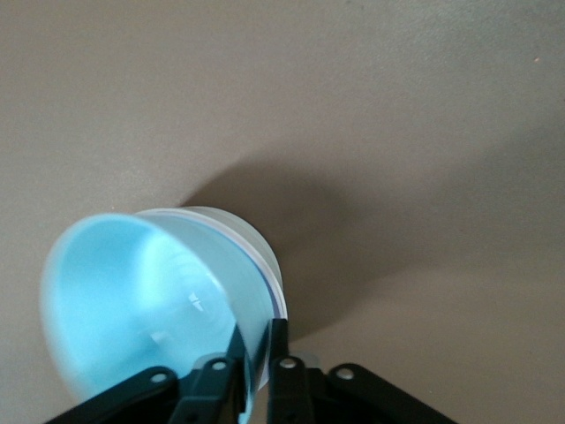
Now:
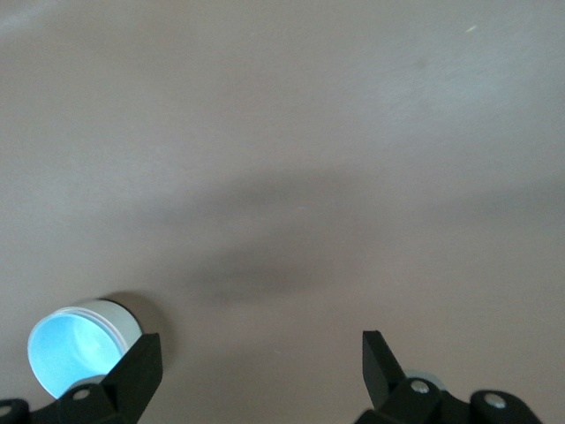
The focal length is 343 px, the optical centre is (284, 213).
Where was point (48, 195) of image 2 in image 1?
[22, 15]
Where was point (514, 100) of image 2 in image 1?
out of view
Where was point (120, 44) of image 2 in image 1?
out of view
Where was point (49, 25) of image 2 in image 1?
out of view
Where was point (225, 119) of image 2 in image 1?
out of view
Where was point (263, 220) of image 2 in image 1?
out of view
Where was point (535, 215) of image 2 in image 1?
out of view
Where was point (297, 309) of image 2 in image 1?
out of view
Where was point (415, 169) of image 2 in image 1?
out of view
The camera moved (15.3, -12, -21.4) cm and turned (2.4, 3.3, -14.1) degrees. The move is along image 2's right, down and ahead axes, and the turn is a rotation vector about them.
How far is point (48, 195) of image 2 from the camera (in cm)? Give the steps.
Match in image 1: (22, 15)
Lens distortion: small
With the camera's turn undone = (22, 15) rotated by (-2.4, -3.3, 14.1) degrees = (54, -35)
Shift in y = -35 - 195 = -230 px
Pixels from centre = -35 - 213 = -248 px
Depth = (focal length · move down - pixels from centre · move ahead) / shift = (343 · (-12) - (-248) · (-21.4)) / (-230) = (-4116 - 5307.2) / (-230) = -9423.2 / (-230) = 41.0 cm
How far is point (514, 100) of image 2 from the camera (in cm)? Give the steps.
Match in image 1: out of view, so can't triangulate
Estimated depth ≈ 30.7 cm
